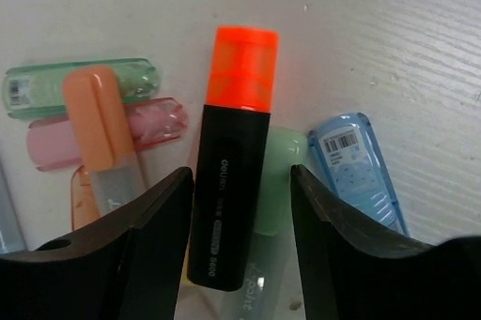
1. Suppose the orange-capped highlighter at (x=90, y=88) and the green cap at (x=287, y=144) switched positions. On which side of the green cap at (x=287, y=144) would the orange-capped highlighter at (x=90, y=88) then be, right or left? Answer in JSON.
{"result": "right"}
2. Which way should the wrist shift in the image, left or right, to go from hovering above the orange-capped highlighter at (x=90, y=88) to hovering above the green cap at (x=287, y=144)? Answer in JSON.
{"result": "right"}
